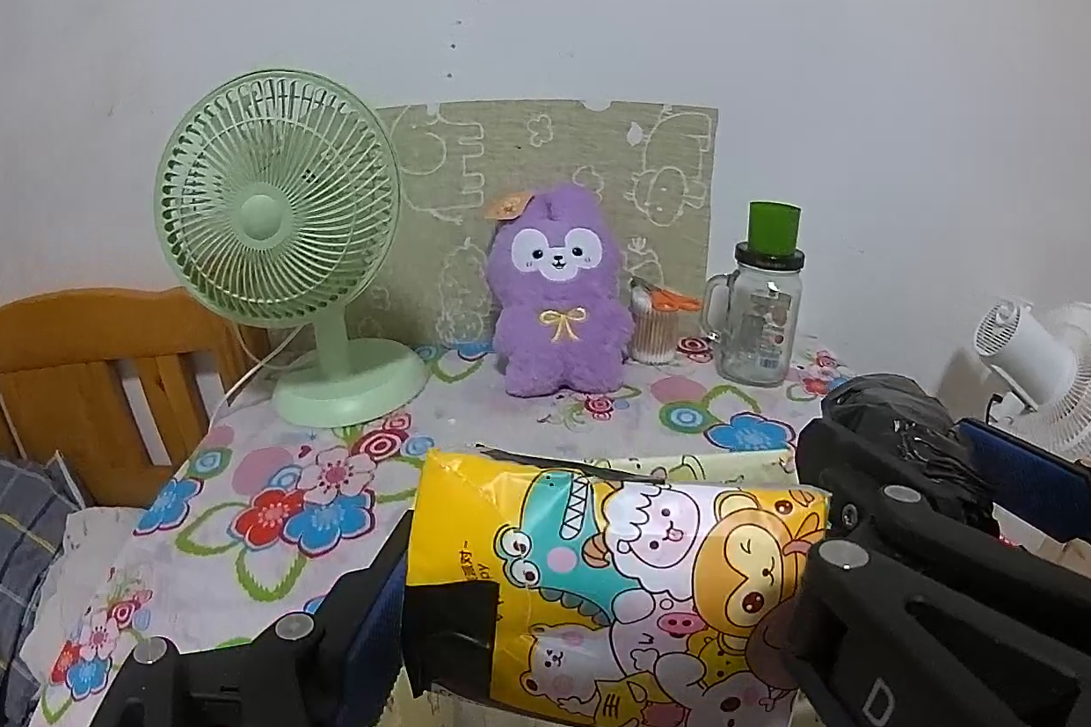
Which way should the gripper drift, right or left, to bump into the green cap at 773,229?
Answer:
Right.
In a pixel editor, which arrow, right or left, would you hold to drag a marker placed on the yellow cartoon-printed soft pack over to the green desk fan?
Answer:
Left.
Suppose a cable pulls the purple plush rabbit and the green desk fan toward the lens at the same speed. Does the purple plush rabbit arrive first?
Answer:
No.
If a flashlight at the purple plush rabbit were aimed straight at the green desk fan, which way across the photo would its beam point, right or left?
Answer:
Left.
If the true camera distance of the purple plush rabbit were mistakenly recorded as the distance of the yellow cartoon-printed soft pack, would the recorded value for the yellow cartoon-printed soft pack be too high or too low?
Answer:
Too high.
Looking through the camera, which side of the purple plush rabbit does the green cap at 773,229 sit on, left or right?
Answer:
Right.
